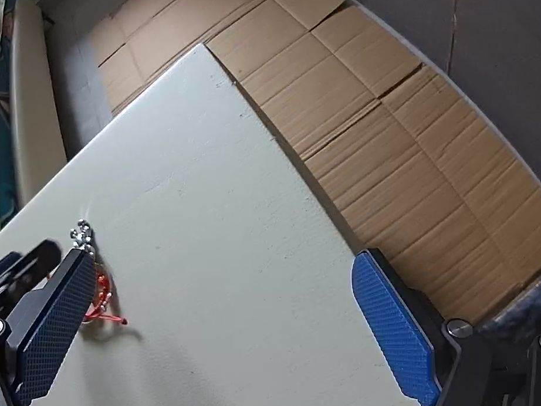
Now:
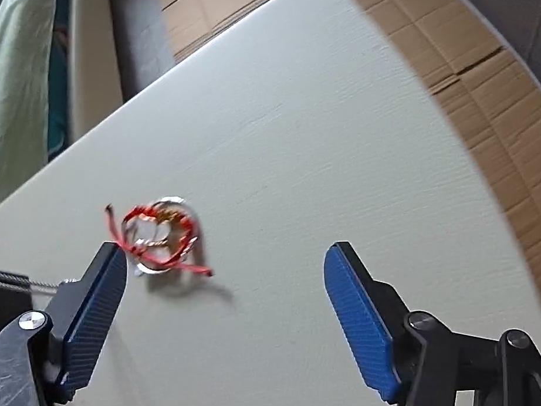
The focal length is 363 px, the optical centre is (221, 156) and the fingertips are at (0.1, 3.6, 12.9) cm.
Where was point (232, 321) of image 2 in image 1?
[146, 358]
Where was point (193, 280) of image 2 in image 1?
[114, 328]
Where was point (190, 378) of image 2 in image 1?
out of view
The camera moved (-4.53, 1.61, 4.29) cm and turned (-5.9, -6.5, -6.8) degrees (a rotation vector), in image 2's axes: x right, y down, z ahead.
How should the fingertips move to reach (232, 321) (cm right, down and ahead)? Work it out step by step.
Match in image 1: (146, 358)
Lens distortion: too large to triangulate
Depth ≈ 18.3 cm
Right of the camera ≈ 0.6 cm
Down from the camera ≈ 9.0 cm
Offset = (right, down, depth) - fingertips = (0.6, 9.0, 18.3) - (0.1, 3.6, 12.9) = (0.5, 5.4, 5.4) cm
Between the fingers? no
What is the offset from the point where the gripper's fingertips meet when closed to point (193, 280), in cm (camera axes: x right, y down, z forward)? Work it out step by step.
Match in image 1: (114, 328)
Lens distortion: too large to triangulate
Depth ≈ 20.4 cm
Right of the camera ≈ -1.6 cm
Down from the camera ≈ 7.3 cm
Offset = (right, down, depth) - fingertips = (-1.6, 7.3, 20.4) - (0.1, 3.6, 12.9) = (-1.7, 3.7, 7.5) cm
Between the fingers? no
